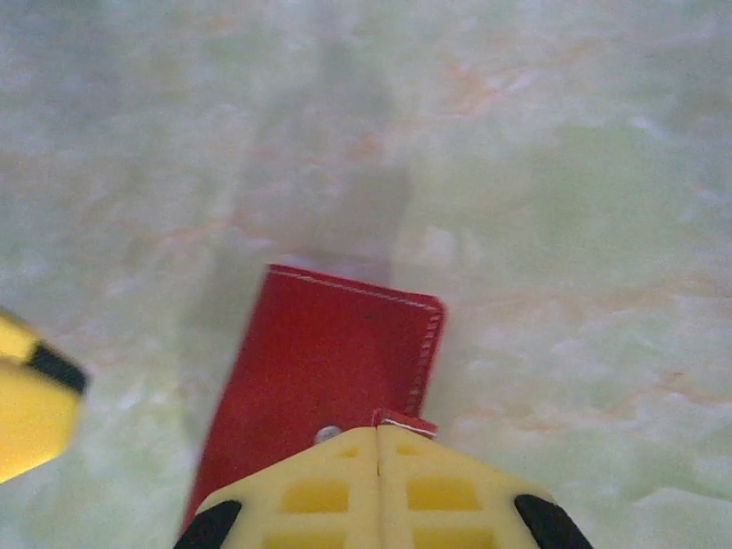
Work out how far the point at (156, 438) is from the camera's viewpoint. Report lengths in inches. I'd say 7 inches.
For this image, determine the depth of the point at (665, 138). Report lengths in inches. 6 inches, roughly.
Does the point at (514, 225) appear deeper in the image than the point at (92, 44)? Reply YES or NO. NO
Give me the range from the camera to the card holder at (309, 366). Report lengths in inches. About 6 inches.
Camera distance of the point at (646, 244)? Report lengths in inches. 6 inches or so.
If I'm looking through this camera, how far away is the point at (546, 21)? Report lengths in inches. Close to 7 inches.
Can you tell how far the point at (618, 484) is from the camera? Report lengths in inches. 5 inches.
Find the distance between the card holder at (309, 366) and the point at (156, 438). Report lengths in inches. It's about 3 inches.
